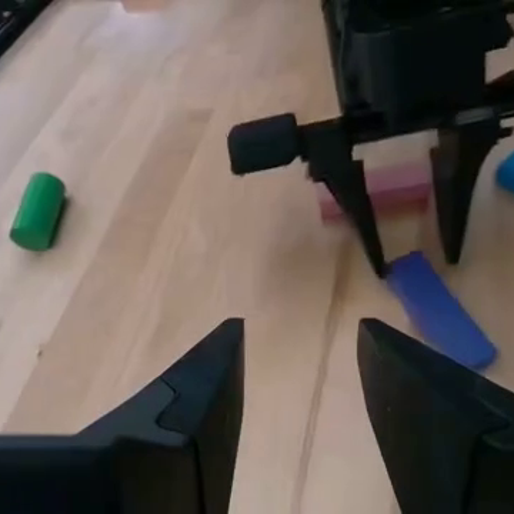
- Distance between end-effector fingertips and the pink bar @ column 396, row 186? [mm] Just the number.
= 234
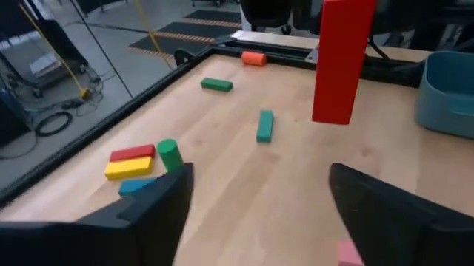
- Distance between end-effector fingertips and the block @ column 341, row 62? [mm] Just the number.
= 85
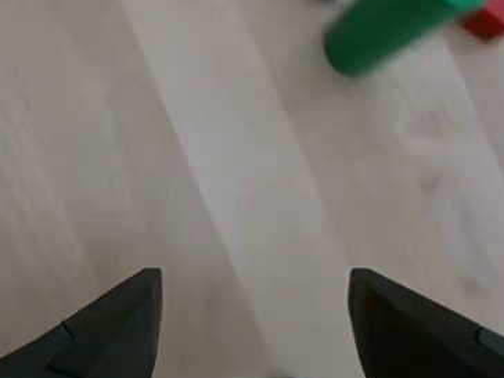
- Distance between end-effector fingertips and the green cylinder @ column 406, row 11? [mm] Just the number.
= 108
